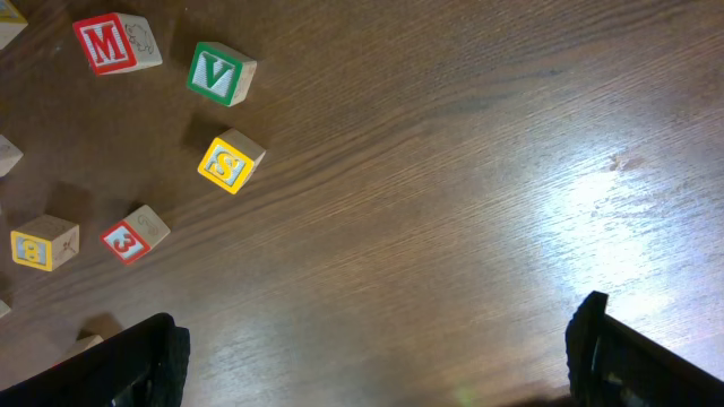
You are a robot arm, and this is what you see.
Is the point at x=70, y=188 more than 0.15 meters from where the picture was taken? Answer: Yes.
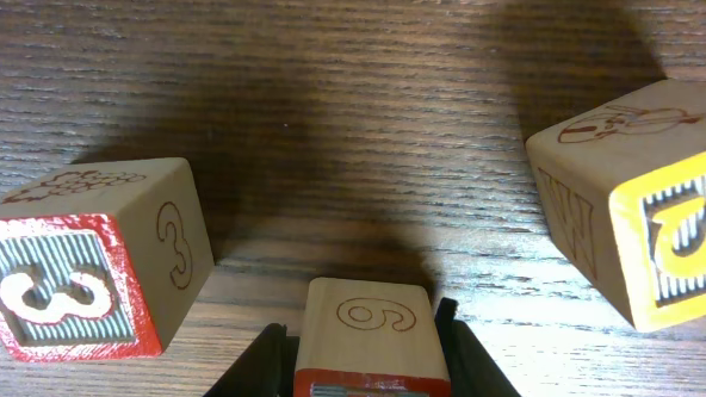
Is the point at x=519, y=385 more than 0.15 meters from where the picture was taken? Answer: No.
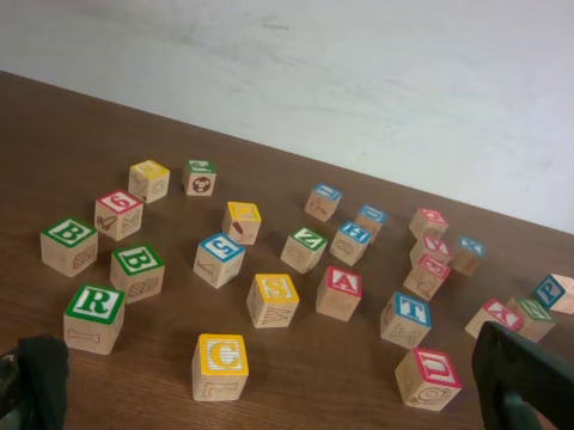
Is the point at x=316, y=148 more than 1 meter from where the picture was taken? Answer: No.
